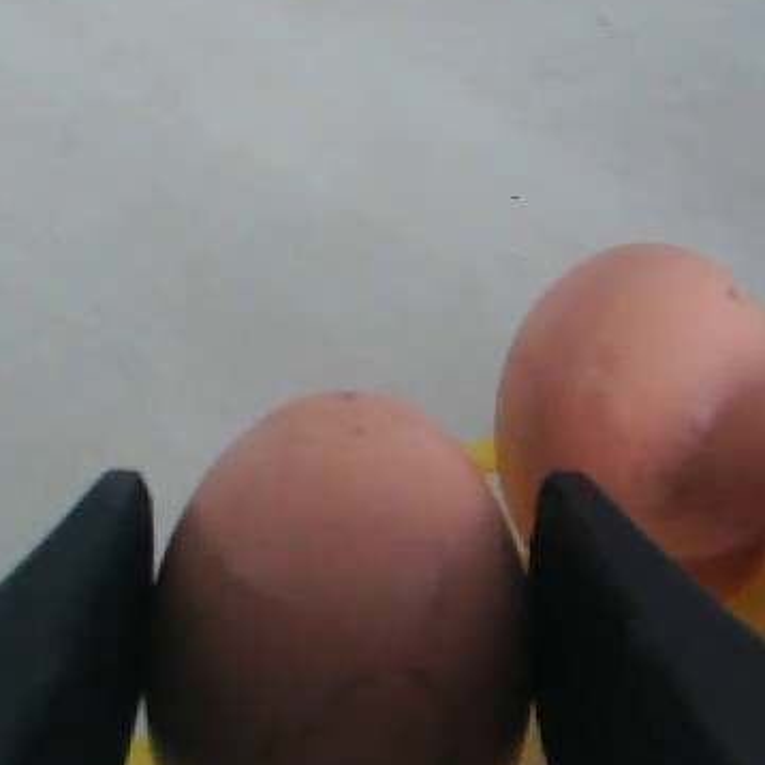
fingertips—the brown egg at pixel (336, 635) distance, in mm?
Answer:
25
